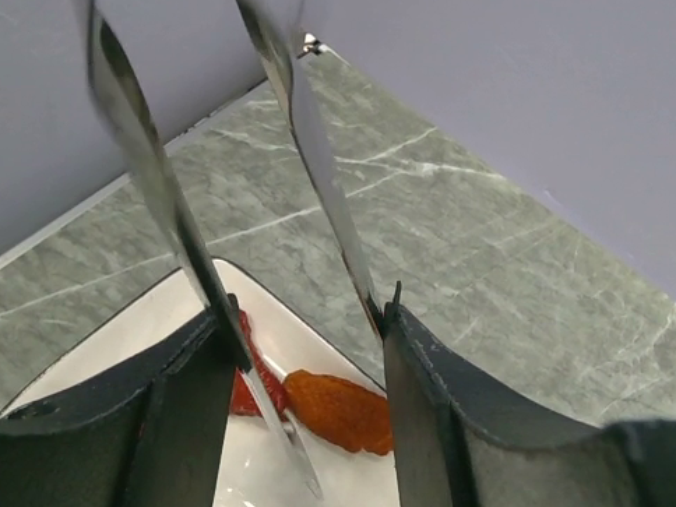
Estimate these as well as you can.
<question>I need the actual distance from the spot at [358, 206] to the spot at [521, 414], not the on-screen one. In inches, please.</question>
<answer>About 12.4 inches</answer>
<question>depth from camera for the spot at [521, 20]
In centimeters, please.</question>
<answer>About 36.2 centimeters</answer>
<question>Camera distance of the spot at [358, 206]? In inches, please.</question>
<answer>About 15.1 inches</answer>
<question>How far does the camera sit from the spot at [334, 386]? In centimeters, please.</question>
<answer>About 28.1 centimeters</answer>
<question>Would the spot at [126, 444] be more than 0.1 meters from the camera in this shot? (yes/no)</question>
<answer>No</answer>
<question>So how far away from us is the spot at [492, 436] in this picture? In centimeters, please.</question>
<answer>About 6.1 centimeters</answer>
